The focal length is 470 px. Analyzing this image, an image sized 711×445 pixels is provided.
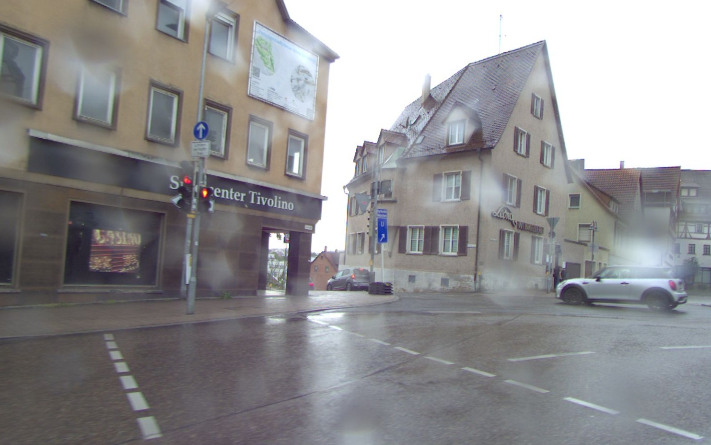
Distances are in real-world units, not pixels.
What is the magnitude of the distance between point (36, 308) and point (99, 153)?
3904 mm

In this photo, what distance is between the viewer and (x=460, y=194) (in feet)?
94.5

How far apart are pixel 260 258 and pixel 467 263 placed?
1362 cm

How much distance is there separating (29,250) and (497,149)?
24.5m

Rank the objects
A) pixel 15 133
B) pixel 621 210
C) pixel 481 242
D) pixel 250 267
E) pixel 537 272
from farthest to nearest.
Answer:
pixel 621 210 > pixel 537 272 > pixel 481 242 > pixel 250 267 > pixel 15 133

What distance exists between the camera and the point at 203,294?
14.2 metres

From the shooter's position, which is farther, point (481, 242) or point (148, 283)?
point (481, 242)

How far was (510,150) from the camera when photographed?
29.7 meters

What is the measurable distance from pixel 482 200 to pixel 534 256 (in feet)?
25.2

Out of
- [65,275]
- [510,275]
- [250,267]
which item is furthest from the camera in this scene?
[510,275]

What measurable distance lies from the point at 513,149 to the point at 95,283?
82.7 ft

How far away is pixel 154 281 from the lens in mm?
12997

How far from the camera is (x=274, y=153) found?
1643cm

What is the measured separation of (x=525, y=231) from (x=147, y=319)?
88.1 feet

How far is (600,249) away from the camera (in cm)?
4164

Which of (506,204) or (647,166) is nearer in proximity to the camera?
(506,204)

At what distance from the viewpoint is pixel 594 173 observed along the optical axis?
53.1 meters

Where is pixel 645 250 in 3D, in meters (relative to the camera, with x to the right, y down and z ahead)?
(32.17, 3.11, 54.87)

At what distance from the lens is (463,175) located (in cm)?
2879

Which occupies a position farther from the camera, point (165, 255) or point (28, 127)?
point (165, 255)

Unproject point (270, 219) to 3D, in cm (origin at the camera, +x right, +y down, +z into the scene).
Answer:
(-300, -9, 1642)

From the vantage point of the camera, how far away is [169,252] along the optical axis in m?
13.1

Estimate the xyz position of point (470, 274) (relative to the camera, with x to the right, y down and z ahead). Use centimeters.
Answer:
(658, 293, 2771)
